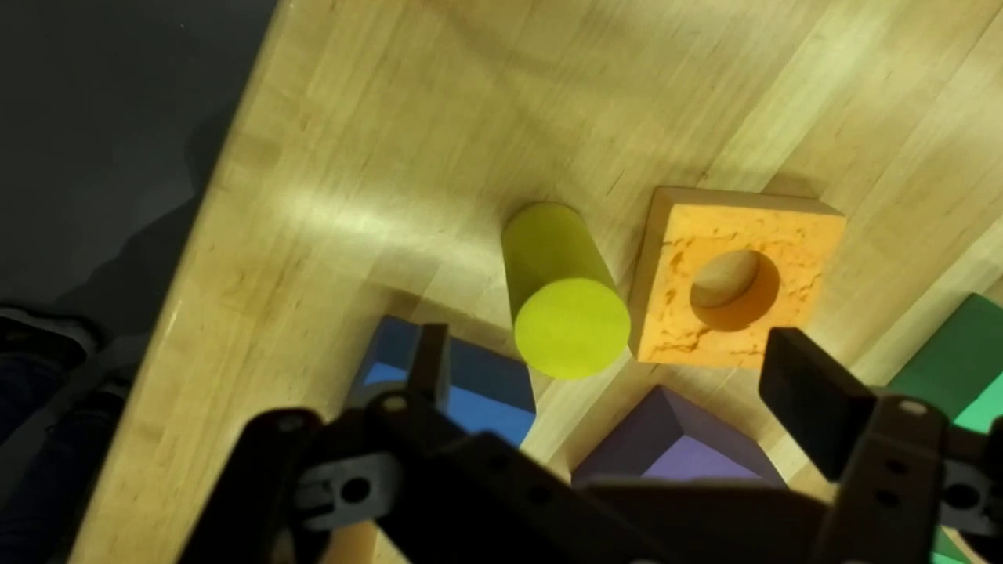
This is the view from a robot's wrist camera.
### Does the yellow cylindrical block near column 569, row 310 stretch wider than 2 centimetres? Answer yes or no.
yes

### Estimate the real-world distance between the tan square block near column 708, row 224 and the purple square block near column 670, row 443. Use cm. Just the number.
10.2

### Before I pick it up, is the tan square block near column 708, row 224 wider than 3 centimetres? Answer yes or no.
yes

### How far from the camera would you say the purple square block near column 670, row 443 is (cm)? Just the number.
26.0

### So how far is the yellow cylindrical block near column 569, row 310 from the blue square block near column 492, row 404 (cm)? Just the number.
7.8

